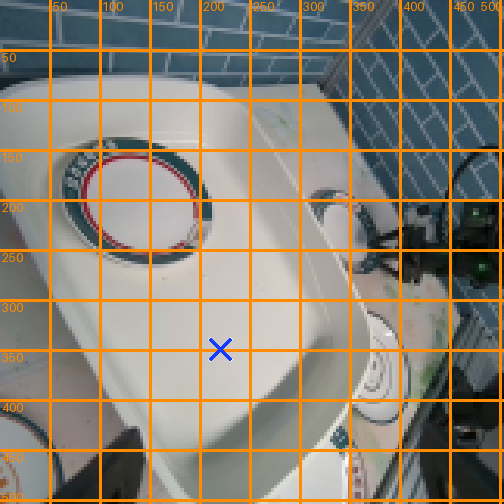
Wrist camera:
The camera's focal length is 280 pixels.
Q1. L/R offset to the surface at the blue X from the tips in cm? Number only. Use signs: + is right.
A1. -7.5

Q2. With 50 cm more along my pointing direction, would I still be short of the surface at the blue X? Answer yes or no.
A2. no

